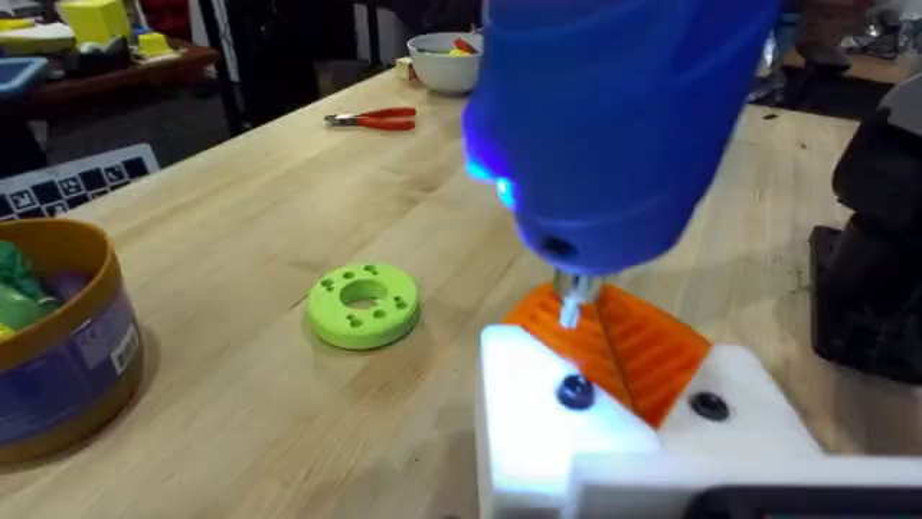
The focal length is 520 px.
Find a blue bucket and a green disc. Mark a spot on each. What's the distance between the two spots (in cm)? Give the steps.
Blue bucket: at (58, 346), depth ~ 28.8 cm
Green disc: at (363, 306), depth ~ 43.4 cm
Offset across the image ~ 14.3 cm
Depth offset = 43.4 - 28.8 = 14.6 cm
Straight-line distance = sqrt(offset across the image**2 + depth offset**2) = sqrt(14.3**2 + 14.6**2) = 20.4 cm
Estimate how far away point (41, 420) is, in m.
0.300
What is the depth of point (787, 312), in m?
0.439
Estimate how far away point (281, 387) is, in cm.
36.9
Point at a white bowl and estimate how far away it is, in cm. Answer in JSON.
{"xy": [444, 62], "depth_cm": 81.2}
